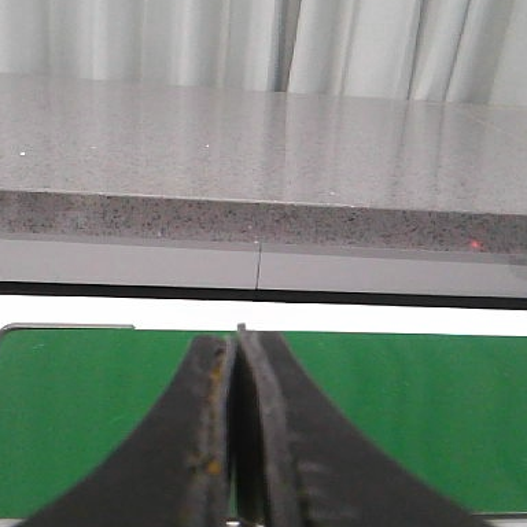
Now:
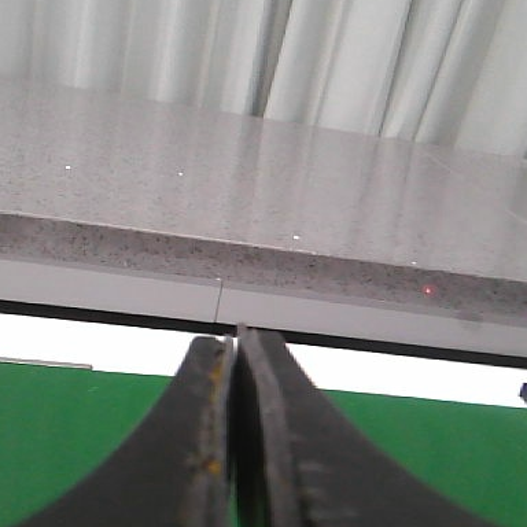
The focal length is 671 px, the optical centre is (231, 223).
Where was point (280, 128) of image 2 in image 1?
[305, 100]
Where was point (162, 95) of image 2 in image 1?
[182, 80]
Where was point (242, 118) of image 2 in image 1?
[265, 94]
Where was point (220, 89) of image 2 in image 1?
[240, 68]
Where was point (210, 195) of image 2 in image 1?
[240, 162]
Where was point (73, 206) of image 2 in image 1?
[101, 180]
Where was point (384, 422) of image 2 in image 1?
[446, 359]
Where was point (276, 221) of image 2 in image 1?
[310, 180]
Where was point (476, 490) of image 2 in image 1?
out of view
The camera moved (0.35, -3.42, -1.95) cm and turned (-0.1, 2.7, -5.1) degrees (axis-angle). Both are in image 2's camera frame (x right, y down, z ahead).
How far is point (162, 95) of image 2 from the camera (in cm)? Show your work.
In image 1: (182, 80)
Lens distortion: small
With the camera's turn undone = (182, 80) rotated by (0.1, -2.7, 5.1) degrees = (163, 73)
Parallax in y = 73 - 95 = -22 px
Pixels from centre = 73 - 223 = -150 px
Depth = (focal length * move down - pixels from centre * move ahead) / parallax = (671 * (-3.42) - (-150) * (-1.95)) / (-22) = (-2294.82 - 292.5) / (-22) = -2587.32 / (-22) = 117.6 cm
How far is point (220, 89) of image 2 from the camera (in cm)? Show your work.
In image 1: (240, 68)
Lens distortion: small
With the camera's turn undone = (240, 68) rotated by (0.1, -2.7, 5.1) degrees = (222, 67)
Parallax in y = 67 - 89 = -22 px
Pixels from centre = 67 - 223 = -156 px
Depth = (focal length * move down - pixels from centre * move ahead) / parallax = (671 * (-3.42) - (-156) * (-1.95)) / (-22) = (-2294.82 - 304.2) / (-22) = -2599.02 / (-22) = 118.1 cm
